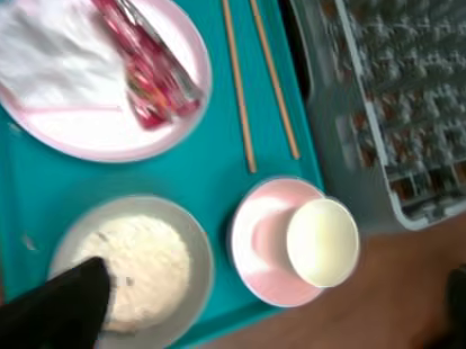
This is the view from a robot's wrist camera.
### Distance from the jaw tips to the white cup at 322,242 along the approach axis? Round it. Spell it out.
nineteen centimetres

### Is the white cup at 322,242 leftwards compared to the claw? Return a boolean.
false

